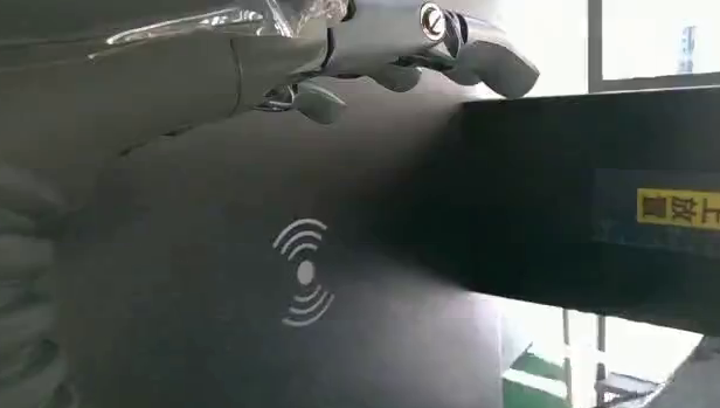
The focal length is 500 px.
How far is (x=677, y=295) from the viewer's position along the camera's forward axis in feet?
0.929

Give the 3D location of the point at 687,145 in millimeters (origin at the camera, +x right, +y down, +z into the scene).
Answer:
(184, -33, 263)

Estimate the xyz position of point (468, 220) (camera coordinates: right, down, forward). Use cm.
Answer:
(8.2, 1.2, 37.1)

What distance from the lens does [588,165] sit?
30.0cm

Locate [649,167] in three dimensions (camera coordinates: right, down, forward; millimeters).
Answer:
(170, -21, 278)

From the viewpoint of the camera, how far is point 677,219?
27.4cm

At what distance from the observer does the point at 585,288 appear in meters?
0.319

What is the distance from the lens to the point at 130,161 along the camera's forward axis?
7.02 inches

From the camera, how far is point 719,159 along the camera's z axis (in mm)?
254

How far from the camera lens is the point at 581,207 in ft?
1.015

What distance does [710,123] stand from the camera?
0.254m

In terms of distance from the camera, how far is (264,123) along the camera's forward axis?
0.230 meters
